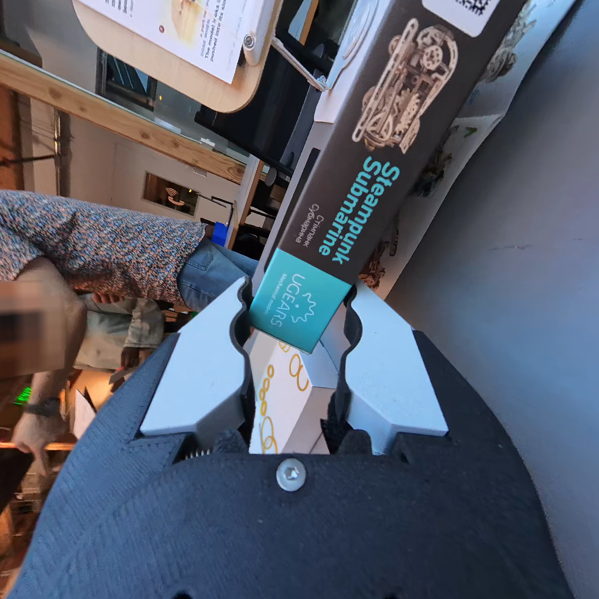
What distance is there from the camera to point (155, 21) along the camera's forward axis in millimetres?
294

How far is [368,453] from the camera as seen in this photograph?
57 millimetres

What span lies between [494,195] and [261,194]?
65.35 inches

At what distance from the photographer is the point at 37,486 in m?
4.574

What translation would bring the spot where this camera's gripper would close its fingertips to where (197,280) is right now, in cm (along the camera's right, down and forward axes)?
(-35.7, -5.1, 72.7)

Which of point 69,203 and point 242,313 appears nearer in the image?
point 242,313

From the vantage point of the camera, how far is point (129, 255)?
80.2 centimetres

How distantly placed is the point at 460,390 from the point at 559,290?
0.243 ft

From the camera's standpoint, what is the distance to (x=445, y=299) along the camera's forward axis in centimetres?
14.6

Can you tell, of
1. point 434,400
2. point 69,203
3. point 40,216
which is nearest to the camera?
point 434,400

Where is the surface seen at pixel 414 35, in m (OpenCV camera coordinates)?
(0.036, -0.084, 0.080)

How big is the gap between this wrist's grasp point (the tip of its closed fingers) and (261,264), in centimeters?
45.3

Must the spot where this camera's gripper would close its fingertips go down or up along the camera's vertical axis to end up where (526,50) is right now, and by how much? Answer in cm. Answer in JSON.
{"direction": "up", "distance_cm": 11.8}

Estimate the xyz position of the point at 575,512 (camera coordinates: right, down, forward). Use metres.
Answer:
(0.093, 0.072, 0.085)

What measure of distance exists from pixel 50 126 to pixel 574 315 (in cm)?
529.4

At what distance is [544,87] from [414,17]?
0.099 metres

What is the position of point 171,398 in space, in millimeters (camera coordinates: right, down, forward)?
(-35, 27, 69)

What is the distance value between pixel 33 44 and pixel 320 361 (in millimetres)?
4561

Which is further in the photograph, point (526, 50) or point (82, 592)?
point (526, 50)

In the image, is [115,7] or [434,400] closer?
[434,400]

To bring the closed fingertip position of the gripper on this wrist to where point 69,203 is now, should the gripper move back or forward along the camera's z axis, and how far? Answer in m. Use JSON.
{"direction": "forward", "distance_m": 0.588}

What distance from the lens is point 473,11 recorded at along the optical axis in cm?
7.7

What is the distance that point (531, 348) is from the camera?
4.15 inches

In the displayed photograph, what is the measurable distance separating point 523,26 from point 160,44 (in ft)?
1.216

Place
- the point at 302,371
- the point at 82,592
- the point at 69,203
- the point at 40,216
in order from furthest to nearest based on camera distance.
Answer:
the point at 69,203 > the point at 40,216 > the point at 302,371 > the point at 82,592

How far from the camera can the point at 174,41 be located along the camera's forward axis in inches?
11.85

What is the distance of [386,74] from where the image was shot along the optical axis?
8.3cm
